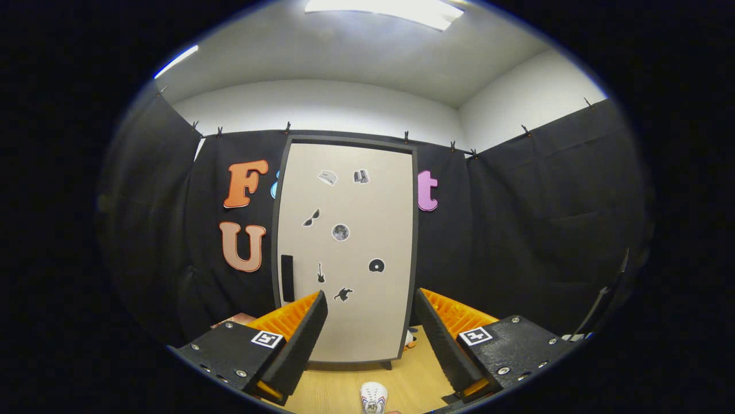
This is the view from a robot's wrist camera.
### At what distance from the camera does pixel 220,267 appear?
roughly 79.2cm

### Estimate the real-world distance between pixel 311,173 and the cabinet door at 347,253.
roughly 23.6cm

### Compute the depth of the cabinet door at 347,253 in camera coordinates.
roughly 42.7cm

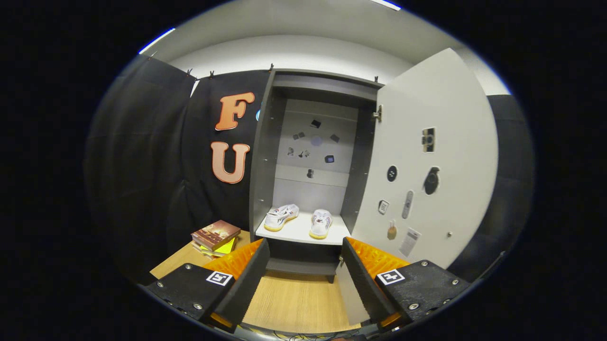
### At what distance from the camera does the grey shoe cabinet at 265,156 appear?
roughly 49.2cm

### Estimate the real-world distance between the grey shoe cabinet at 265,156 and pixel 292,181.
roughly 25.0cm

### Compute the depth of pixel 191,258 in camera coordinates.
roughly 50.0cm

